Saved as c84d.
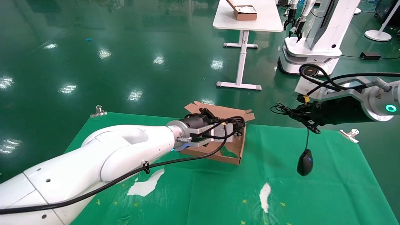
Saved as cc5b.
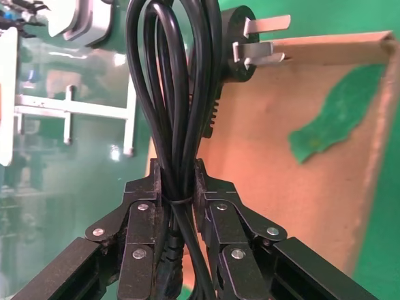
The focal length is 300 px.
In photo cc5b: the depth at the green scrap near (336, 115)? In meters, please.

0.25

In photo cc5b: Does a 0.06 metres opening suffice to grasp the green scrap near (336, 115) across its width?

Yes.

